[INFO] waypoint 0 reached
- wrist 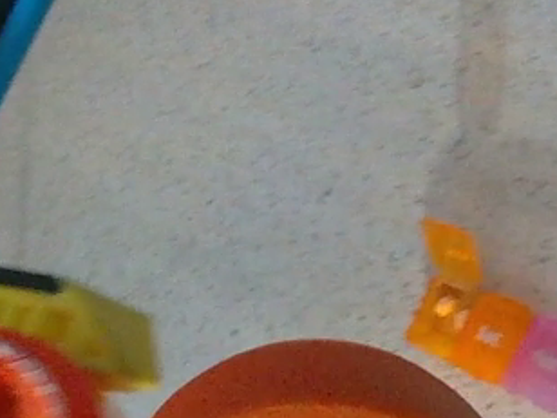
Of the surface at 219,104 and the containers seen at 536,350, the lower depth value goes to the containers seen at 536,350.
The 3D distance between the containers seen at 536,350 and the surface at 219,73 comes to 317 mm.
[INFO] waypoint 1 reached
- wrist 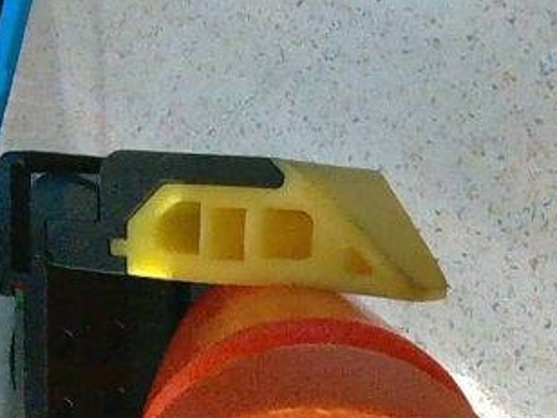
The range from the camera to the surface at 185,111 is 457 mm.
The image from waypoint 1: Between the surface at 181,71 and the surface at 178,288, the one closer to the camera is the surface at 178,288.
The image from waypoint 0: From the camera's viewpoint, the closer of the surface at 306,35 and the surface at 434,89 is the surface at 434,89.
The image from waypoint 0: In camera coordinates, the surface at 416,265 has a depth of 388 mm.
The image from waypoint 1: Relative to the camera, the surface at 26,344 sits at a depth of 160 mm.
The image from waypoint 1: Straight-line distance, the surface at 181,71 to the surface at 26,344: 324 mm.
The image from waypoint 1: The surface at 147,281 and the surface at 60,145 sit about 431 mm from each other.
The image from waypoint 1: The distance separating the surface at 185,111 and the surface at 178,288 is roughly 296 mm.
